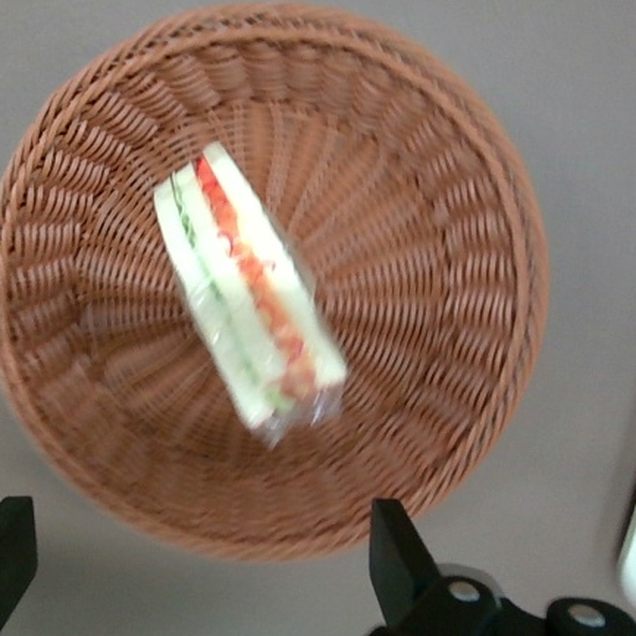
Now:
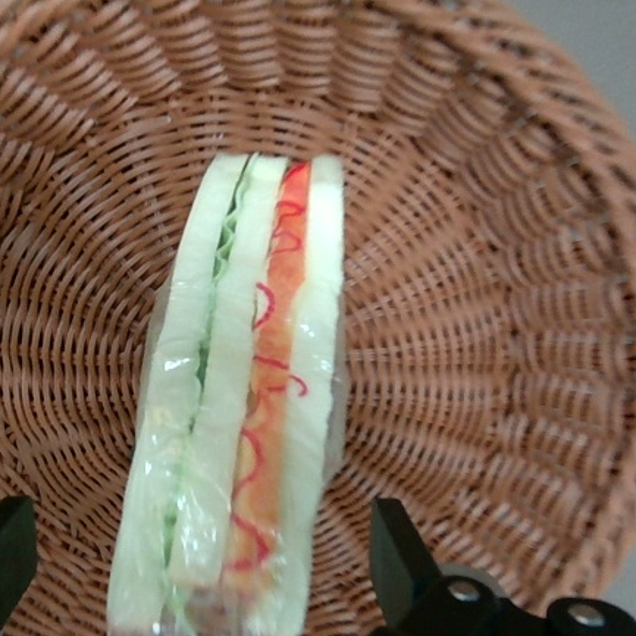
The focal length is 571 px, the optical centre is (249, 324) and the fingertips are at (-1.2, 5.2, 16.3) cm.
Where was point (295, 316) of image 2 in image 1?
[245, 234]
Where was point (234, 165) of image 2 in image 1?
[166, 186]
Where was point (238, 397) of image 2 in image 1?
[243, 292]
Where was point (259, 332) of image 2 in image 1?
[234, 257]
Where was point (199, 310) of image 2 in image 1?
[197, 268]
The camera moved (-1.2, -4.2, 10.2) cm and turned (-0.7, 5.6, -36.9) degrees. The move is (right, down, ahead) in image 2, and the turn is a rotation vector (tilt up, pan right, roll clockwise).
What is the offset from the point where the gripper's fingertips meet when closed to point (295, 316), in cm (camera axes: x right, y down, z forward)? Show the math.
Match in image 1: (245, 234)
Lens distortion: small
Without the rotation = (245, 234) rotated by (0.7, -5.6, 36.9) degrees = (250, 226)
Shift in y = 226 − 316 = -90 px
Pixels from centre = 226 − 324 = -98 px
Depth = (focal length × move down − pixels from centre × move ahead) ÷ shift = (571 × (-4.2) − (-98) × 10.2) ÷ (-90) = (-2398.2 − (-999.6)) ÷ (-90) = -1398.6 ÷ (-90) = 15.5 cm
Right of the camera = (x − centre x) × depth ÷ focal length = (295 − 249) × 15.5 ÷ 571 = 1.2 cm
Down from the camera = (y − centre y) × depth ÷ focal length = (316 − 324) × 15.5 ÷ 571 = -0.2 cm
From the fingertips = (right, down, depth) − fingertips = (1.2, -0.2, 15.5) − (-1.2, 5.2, 16.3) = (2.4, -5.4, -0.8) cm
Is that point where the fingertips would close? no
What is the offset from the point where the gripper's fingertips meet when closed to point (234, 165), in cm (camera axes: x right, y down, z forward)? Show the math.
Match in image 1: (166, 186)
Lens distortion: small
Without the rotation = (166, 186) rotated by (0.7, -5.6, 36.9) degrees = (216, 138)
Shift in y = 138 − 165 = -27 px
Pixels from centre = 138 − 324 = -186 px
Depth = (focal length × move down − pixels from centre × move ahead) ÷ shift = (571 × (-4.2) − (-186) × 10.2) ÷ (-27) = (-2398.2 − (-1897.2)) ÷ (-27) = -501 ÷ (-27) = 18.6 cm
Right of the camera = (x − centre x) × depth ÷ focal length = (234 − 249) × 18.6 ÷ 571 = -0.5 cm
Down from the camera = (y − centre y) × depth ÷ focal length = (165 − 324) × 18.6 ÷ 571 = -5.2 cm
From the fingertips = (right, down, depth) − fingertips = (-0.5, -5.2, 18.6) − (-1.2, 5.2, 16.3) = (0.7, -10.4, 2.3) cm
Is that point where the fingertips would close? no
